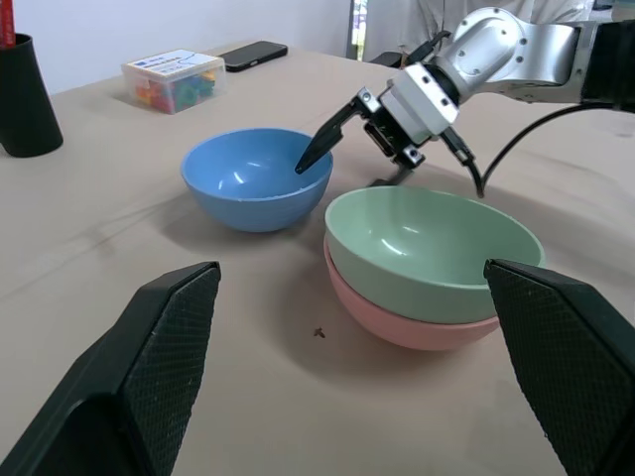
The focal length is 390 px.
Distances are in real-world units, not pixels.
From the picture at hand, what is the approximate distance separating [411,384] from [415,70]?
0.726 ft

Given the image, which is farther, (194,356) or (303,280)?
(303,280)

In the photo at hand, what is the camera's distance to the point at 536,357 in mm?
80

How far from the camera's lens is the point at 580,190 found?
417mm

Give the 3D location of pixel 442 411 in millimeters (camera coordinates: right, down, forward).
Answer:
(71, 100, 226)

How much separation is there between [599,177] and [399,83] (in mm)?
302

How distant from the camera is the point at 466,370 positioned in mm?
245

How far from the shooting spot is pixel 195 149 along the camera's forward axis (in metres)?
0.372

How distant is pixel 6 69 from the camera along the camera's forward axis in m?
0.410

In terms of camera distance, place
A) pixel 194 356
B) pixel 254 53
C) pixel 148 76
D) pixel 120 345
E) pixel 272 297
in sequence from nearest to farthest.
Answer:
pixel 120 345, pixel 194 356, pixel 272 297, pixel 148 76, pixel 254 53

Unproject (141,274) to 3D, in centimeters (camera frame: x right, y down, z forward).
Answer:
(-14.7, 2.9, 31.9)

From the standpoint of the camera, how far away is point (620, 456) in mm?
63

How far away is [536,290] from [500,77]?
0.288 meters

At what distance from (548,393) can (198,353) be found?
0.073 meters

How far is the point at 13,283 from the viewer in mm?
311

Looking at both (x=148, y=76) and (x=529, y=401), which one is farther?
(x=148, y=76)

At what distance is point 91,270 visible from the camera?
322 mm

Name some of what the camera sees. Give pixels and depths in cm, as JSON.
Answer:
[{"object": "pink bowl", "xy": [396, 318], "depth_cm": 22.0}]
